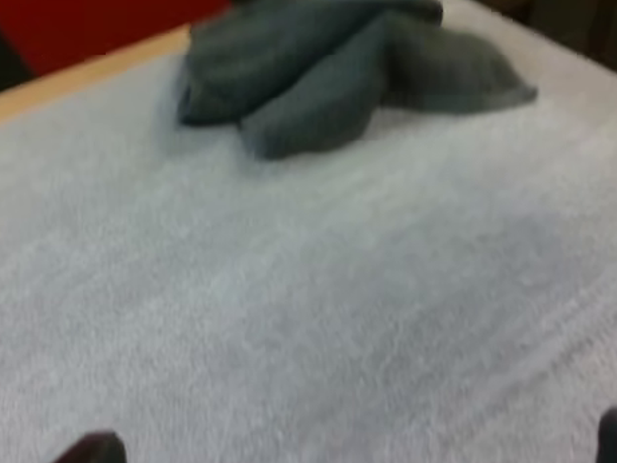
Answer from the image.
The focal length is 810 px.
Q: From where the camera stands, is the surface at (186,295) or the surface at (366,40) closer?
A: The surface at (186,295)
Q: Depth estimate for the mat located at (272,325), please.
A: About 0.462 m
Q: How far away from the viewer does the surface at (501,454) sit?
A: About 0.416 m
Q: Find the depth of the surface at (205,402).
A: About 0.431 m
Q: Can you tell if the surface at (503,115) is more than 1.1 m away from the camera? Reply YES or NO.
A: NO
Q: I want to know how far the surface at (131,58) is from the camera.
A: About 0.622 m
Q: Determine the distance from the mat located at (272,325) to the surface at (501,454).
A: About 0.140 m
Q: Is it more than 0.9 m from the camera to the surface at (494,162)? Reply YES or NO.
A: NO
